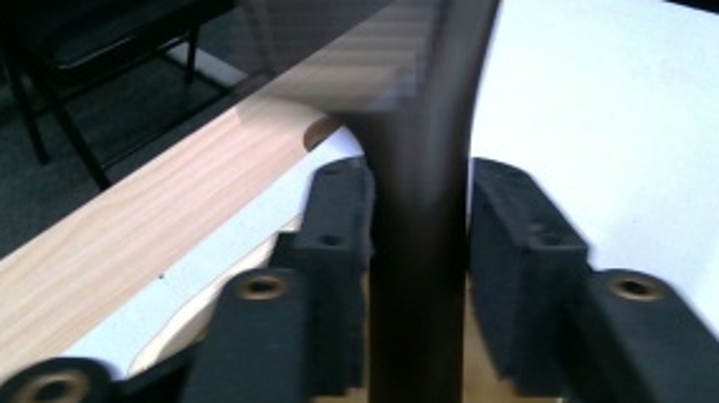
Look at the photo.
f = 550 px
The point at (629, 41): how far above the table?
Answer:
roughly 0 millimeters
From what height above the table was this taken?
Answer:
roughly 206 millimeters
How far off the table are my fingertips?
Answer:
roughly 118 millimeters
